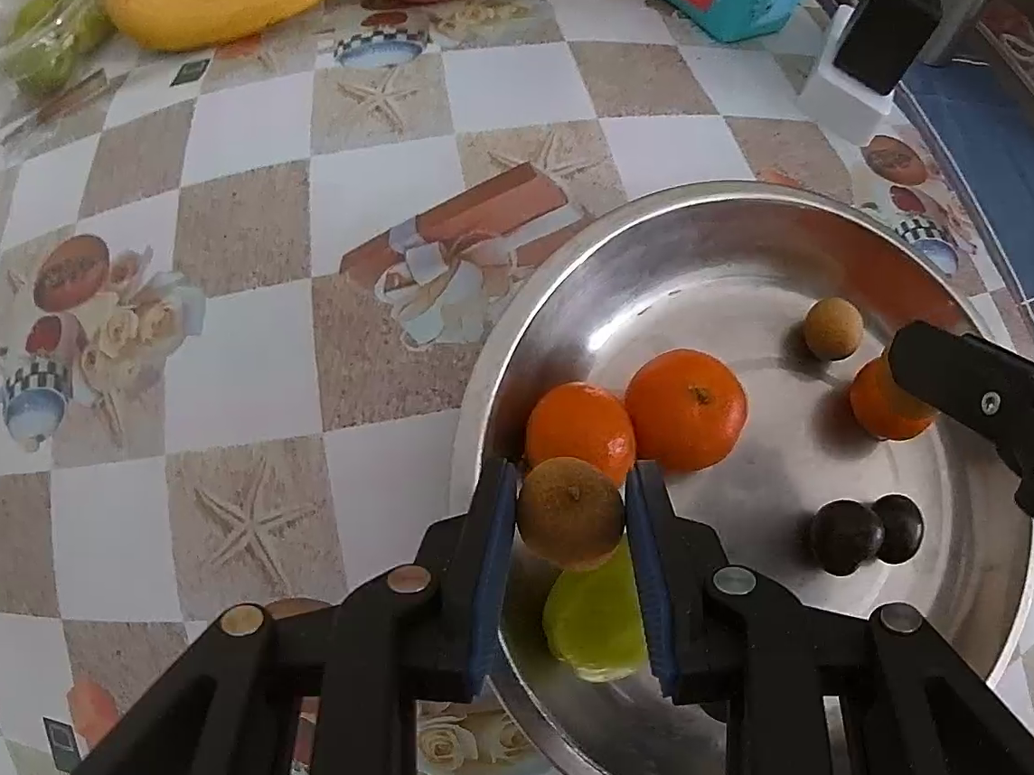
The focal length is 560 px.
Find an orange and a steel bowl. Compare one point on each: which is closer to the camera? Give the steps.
Orange: pixel (687, 403), depth ≈ 16.3 cm
Steel bowl: pixel (722, 268), depth ≈ 21.4 cm
Comparison: 16.3 < 21.4
Closer: orange
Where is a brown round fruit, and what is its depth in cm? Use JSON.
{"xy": [571, 509], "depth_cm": 11.1}
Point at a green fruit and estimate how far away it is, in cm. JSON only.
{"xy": [591, 611], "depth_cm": 13.5}
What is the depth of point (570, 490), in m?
0.12
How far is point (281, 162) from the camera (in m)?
0.22
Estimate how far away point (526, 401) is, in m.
0.17
